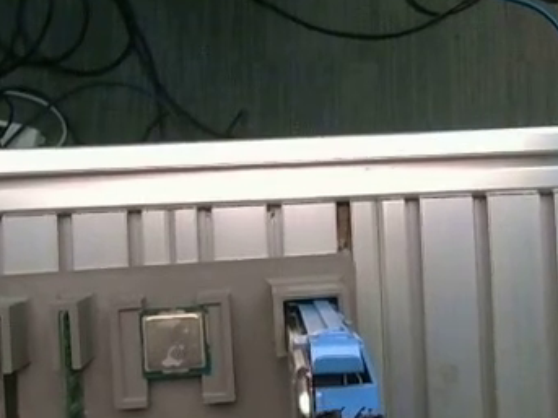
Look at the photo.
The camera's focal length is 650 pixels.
[request] If the disk were moved halfway toward the processor chip at (173, 342), would it then be right of the processor chip at (173, 342) in the camera's view?
1) yes
2) no
[reply] 1)
[request] If this photo were flipped top to bottom, which half would the processor chip at (173, 342) appear in, right or left?
1) left
2) right
[reply] 1)
[request] If the two objects were actually the same size, which would look smaller in the image, the disk or the processor chip at (173, 342)?
1) the processor chip
2) the disk
[reply] 1)
[request] Of the processor chip at (173, 342) and the disk, is the disk the one that isn't nearer the camera?
1) yes
2) no
[reply] 2)
